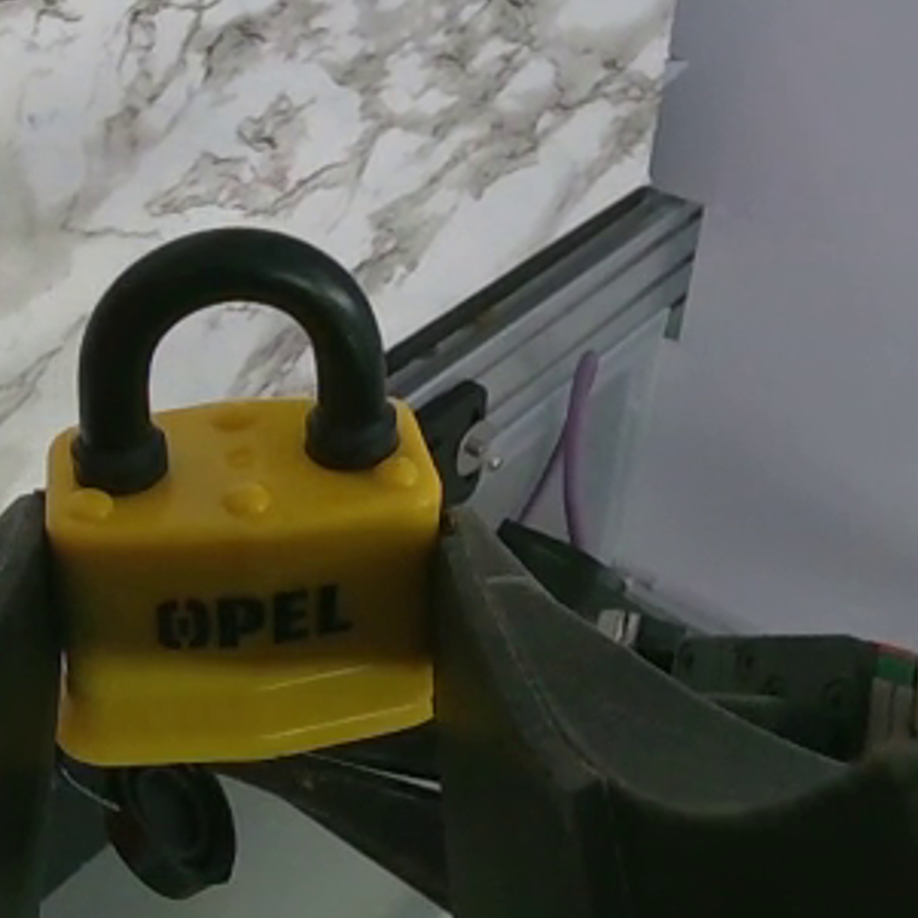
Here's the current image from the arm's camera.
Q: To put the yellow padlock at the image centre by turning the camera, should the camera turn left or right?
A: Left
Q: Starting from the centre of the picture, which direction leads toward the black shackle, right or left?
A: Left
Q: If the image is revealed gradually from the bottom up, which of the black shackle or the yellow padlock appears last?
A: The black shackle
Q: Which half of the photo should I crop off to remove the black shackle, left or right?
A: Left
